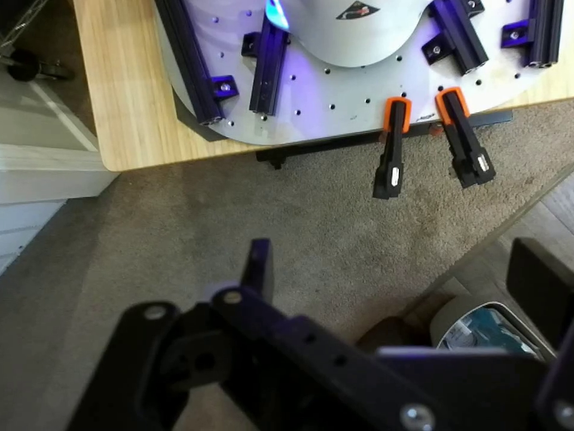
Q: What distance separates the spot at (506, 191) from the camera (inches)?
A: Close to 49.4 in.
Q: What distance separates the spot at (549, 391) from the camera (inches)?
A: Close to 2.9 in.
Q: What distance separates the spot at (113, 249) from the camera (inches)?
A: Close to 59.5 in.
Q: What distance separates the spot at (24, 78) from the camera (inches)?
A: Close to 55.8 in.
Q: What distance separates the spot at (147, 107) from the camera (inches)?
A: Close to 21.1 in.
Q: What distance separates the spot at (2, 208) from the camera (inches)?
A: Close to 50.2 in.
